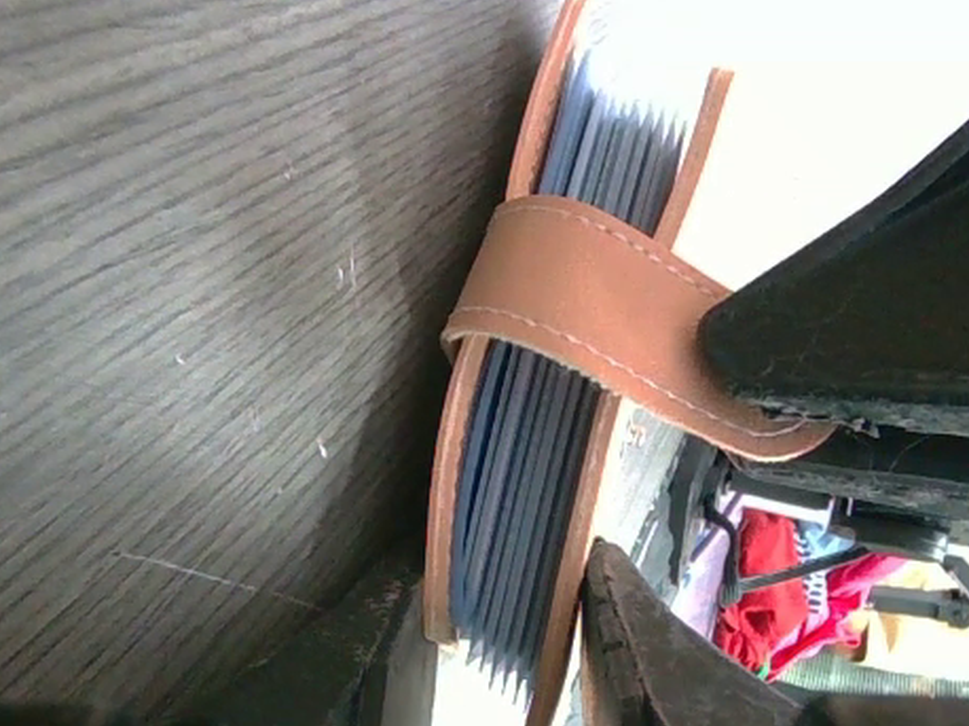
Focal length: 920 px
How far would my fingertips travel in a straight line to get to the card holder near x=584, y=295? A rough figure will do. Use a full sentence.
The gap between the jaw tips and the card holder is about 51 mm.
